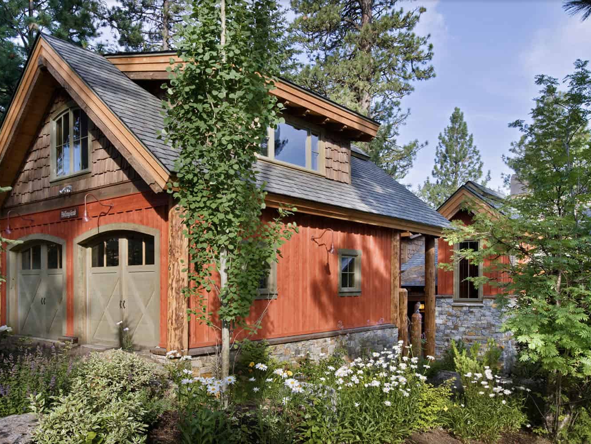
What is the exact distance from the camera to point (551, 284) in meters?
6.21

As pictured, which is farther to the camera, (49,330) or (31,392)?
(49,330)

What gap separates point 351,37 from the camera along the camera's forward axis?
22.8 metres

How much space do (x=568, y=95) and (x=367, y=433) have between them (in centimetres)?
530

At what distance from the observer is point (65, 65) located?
27.7 feet

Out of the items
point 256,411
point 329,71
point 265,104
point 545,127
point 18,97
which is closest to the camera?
point 256,411

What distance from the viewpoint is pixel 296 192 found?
9.10 meters

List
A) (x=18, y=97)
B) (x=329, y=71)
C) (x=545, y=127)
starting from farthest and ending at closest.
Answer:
(x=329, y=71)
(x=18, y=97)
(x=545, y=127)

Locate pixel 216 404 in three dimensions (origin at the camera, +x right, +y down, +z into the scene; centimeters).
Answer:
(-77, 177, 463)

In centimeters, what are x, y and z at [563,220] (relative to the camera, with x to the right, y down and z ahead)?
(339, -3, 608)

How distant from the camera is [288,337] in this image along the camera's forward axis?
9.12 m

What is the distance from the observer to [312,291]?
390 inches

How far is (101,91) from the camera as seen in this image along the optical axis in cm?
818

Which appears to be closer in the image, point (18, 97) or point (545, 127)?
point (545, 127)

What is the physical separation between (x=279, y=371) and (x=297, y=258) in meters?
4.86

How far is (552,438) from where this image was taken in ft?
21.1

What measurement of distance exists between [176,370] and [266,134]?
11.6 feet

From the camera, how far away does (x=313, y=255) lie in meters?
9.95

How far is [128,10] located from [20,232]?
1763cm

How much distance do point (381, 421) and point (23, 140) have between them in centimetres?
957

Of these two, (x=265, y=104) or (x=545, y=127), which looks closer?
(x=265, y=104)

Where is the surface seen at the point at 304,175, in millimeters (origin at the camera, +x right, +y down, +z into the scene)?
(195, -1024, 10589)

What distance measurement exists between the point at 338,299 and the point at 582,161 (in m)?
5.58
